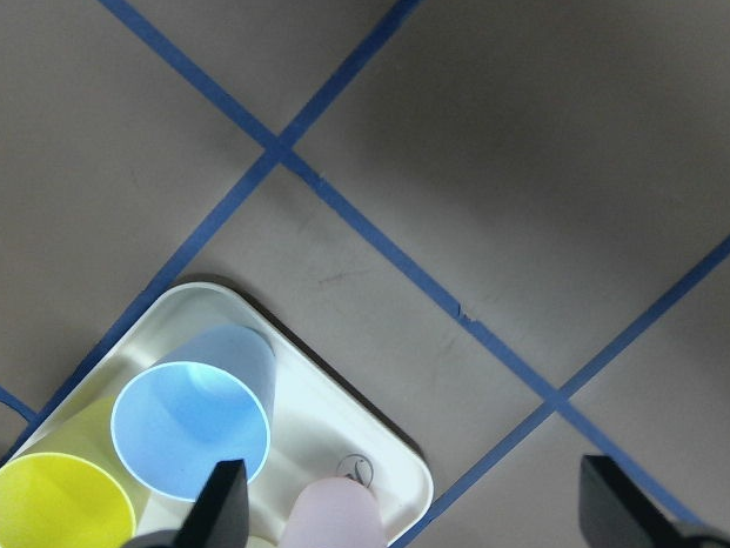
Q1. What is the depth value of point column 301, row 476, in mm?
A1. ~356 millimetres

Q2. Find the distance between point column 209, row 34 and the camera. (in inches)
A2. ~11.6 inches

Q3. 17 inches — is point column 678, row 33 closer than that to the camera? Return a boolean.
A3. True

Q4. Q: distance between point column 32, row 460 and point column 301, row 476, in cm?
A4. ~15.6 centimetres

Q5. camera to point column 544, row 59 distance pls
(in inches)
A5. ~11.8 inches

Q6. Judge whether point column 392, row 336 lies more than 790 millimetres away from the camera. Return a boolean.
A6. False

